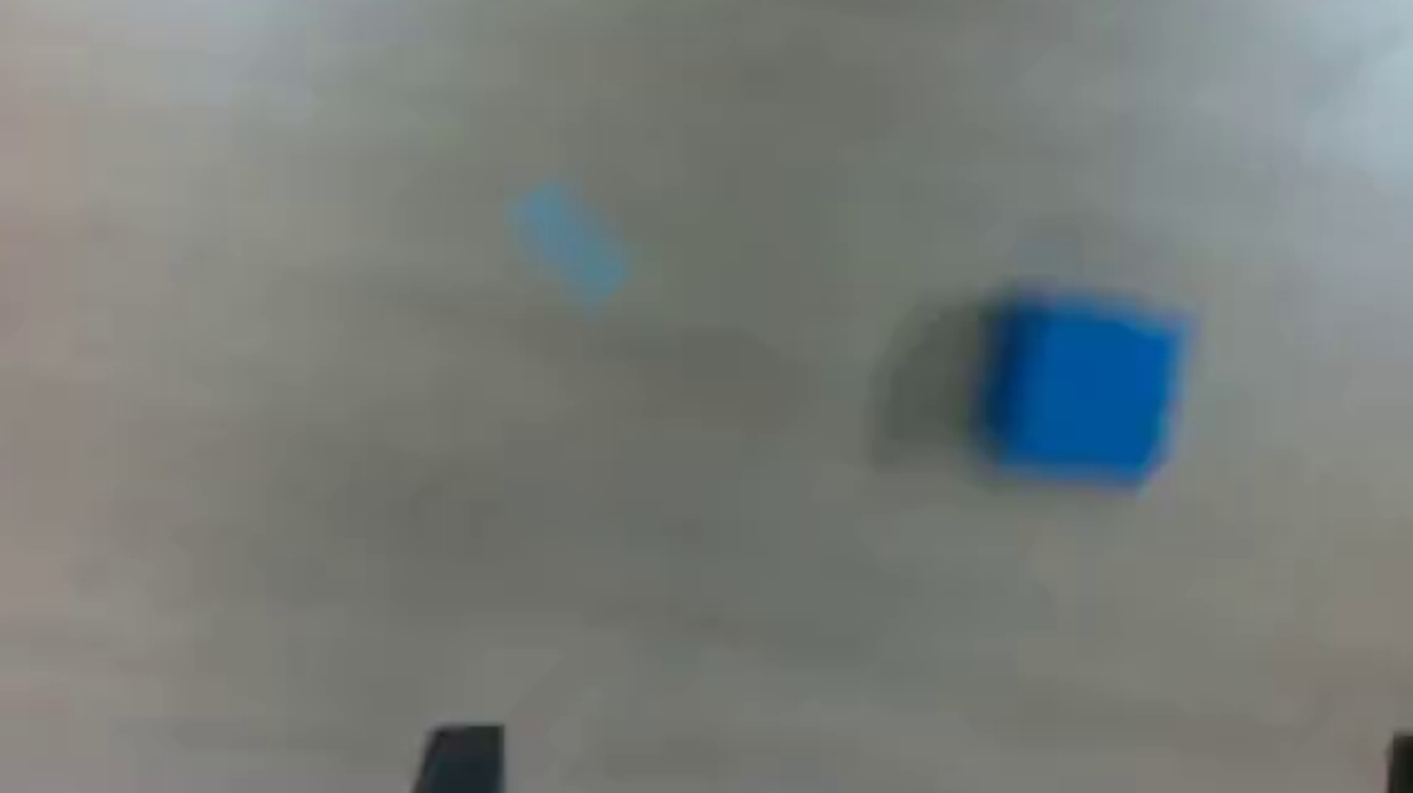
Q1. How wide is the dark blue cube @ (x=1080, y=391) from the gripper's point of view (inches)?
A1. ~1.2 inches

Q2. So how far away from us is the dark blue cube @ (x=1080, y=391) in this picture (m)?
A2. ~0.253 metres

